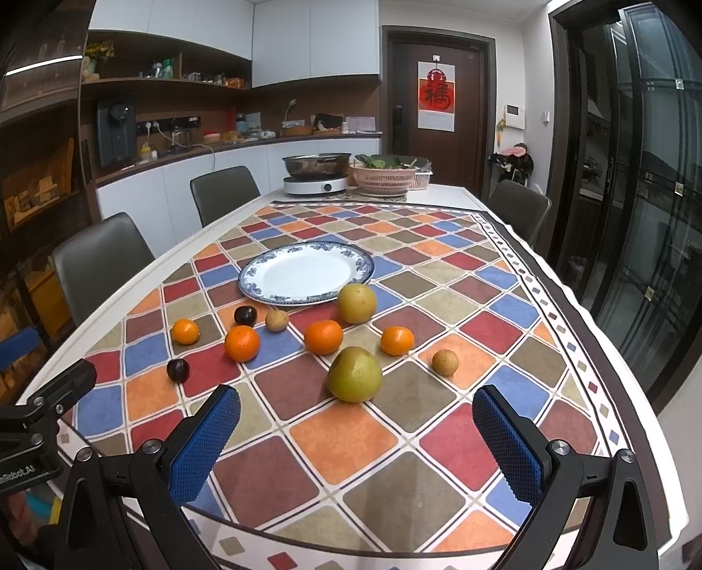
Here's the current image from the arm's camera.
**Give me the range from the camera to the checkered cloth at (343, 441). Answer in inches.**
Somewhere near 8.1 inches.

**Give me the range from the camera to the point at (335, 520). Answer in inches.**
Somewhere near 5.7 inches.

**Give me the range from the camera to the green pear at (355, 374). Answer in inches.**
Somewhere near 8.7 inches.

**Give me the range from the camera to the point at (540, 376). Answer in inches.**
Somewhere near 9.8 inches.

